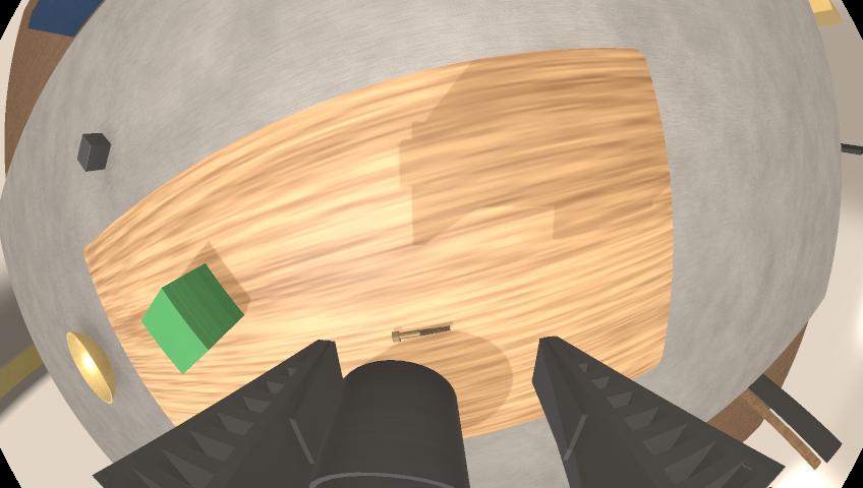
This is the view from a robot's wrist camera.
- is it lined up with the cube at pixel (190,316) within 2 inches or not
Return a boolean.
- false
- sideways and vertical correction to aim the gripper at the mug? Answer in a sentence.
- The move is 0.8 inches left and 2.2 inches down.
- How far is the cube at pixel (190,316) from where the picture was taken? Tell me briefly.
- 4.8 inches.
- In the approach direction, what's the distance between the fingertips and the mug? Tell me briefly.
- Estimated 0.8 inches.
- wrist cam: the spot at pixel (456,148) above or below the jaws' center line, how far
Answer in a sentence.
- Shift 2.6 inches up to line up.
